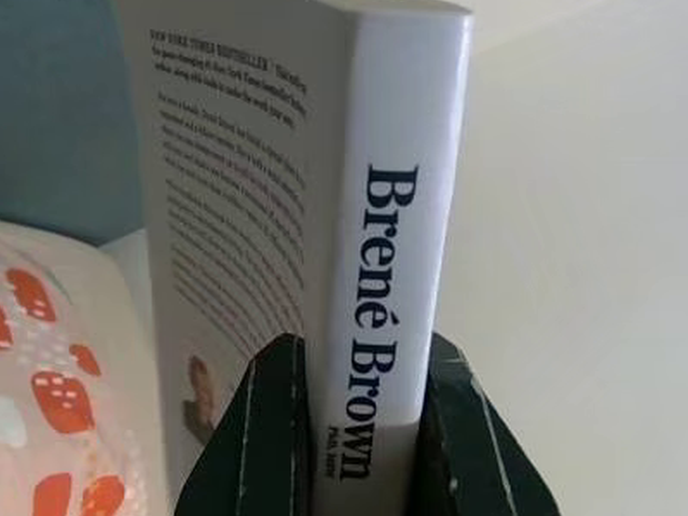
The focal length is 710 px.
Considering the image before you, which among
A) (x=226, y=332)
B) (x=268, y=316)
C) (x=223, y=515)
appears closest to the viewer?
(x=223, y=515)

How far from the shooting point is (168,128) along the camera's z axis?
0.486ft

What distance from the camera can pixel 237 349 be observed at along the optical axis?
148mm

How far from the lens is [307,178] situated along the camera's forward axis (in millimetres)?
79

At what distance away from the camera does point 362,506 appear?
81 millimetres

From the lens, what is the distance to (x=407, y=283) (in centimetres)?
7.2

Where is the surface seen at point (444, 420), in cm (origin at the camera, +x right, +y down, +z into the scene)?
(1.1, 1.8, 7.8)

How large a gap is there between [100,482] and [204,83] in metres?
0.64

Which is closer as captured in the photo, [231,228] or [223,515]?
[223,515]

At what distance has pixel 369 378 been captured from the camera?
0.07m

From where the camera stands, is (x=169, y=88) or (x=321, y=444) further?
(x=169, y=88)

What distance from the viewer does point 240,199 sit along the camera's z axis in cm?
12.1

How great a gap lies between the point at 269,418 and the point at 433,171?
0.102ft

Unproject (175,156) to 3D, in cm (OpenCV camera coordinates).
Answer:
(-3.7, -2.2, 14.9)

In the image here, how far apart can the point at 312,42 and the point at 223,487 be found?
4.7 centimetres

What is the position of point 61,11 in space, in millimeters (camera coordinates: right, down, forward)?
(-227, -199, 549)

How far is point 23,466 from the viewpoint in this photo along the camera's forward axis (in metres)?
0.56

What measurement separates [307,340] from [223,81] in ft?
0.17

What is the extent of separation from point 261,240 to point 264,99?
29 millimetres

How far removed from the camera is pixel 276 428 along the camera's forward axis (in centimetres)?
7.4

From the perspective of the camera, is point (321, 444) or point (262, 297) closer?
point (321, 444)

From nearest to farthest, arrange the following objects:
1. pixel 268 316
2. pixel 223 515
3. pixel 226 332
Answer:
pixel 223 515
pixel 268 316
pixel 226 332

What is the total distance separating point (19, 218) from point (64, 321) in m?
0.28
